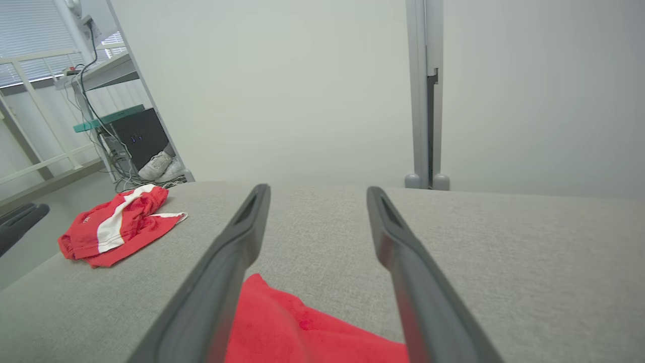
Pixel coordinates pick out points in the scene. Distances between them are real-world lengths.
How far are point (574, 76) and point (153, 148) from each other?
238.7 cm

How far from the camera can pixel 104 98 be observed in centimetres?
234.8

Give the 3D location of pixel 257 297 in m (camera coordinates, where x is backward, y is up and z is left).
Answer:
(-0.201, -0.098, 0.052)

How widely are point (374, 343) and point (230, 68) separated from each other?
798 millimetres

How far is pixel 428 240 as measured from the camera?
0.274 metres

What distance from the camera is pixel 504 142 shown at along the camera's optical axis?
53.1 centimetres

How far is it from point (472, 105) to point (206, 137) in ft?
2.884

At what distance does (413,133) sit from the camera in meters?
0.609

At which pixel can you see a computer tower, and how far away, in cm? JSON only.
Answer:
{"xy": [138, 136], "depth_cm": 188.6}

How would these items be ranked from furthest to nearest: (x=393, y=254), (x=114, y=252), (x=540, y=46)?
(x=540, y=46) > (x=114, y=252) > (x=393, y=254)

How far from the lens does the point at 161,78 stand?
2.946ft

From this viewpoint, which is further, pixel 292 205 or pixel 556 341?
pixel 292 205

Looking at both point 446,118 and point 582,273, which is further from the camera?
point 446,118

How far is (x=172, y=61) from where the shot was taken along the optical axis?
0.831 metres

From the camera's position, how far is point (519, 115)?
49.4 centimetres

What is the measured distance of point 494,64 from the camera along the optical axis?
473mm

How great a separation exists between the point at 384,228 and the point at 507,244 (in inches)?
9.59

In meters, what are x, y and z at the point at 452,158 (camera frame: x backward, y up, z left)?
(-0.599, 0.050, -0.325)
